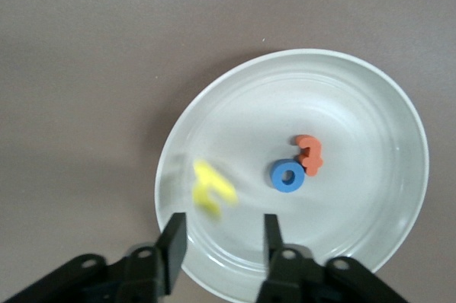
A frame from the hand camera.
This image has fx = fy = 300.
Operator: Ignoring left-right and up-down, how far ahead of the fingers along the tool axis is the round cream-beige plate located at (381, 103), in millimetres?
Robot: Roughly 54 millimetres
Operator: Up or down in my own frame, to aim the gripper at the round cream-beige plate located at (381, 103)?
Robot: Up
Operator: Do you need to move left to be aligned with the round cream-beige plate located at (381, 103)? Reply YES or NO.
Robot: NO
